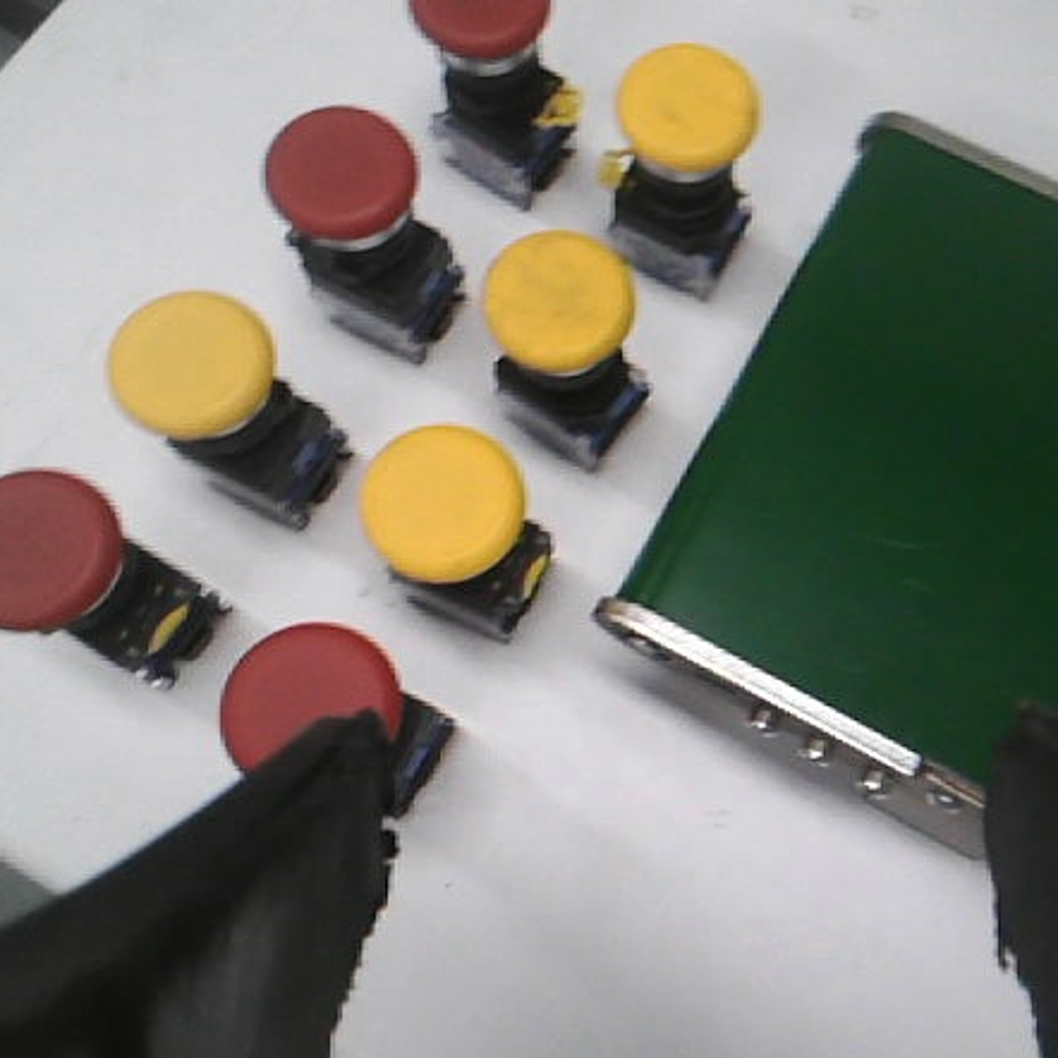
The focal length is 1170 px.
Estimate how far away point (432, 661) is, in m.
0.33
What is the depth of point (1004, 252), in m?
0.30
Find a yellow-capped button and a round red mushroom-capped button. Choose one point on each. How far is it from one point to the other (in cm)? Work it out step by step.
Yellow-capped button: at (192, 360), depth ~ 27.7 cm
Round red mushroom-capped button: at (32, 551), depth ~ 26.2 cm
Difference across the image ~ 5.3 cm
Depth difference = 27.7 - 26.2 = 1.5 cm
Straight-line distance = sqrt(difference across the image**2 + depth difference**2) = sqrt(5.3**2 + 1.5**2) = 5.5 cm
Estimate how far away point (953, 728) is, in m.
0.27
